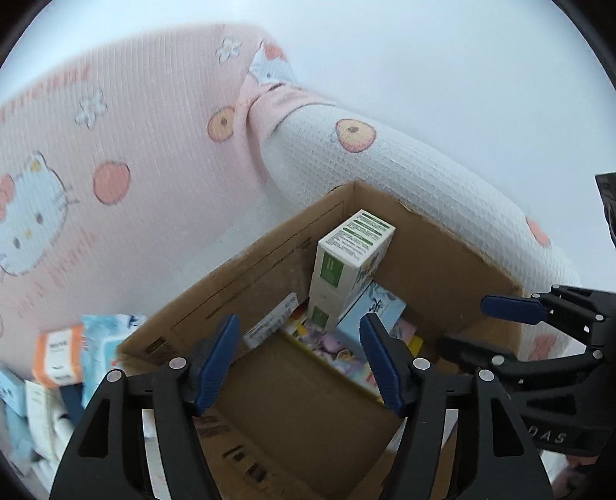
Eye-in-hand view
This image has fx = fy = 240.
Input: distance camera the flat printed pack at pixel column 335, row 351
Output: 11.5 in.
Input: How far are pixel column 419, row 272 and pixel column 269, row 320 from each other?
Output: 7.3 in.
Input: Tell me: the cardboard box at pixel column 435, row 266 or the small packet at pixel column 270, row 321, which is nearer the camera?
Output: The cardboard box.
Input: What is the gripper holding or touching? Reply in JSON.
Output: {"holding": null, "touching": null}
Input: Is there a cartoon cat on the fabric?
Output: Yes, a white cat face.
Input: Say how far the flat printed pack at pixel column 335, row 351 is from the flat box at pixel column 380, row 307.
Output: 3.2 in.
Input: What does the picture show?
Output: A black gripper with blue-tipped fingers is over an open cardboard box holding a few packages, with Hello Kitty fabric behind it and more packages at the left.
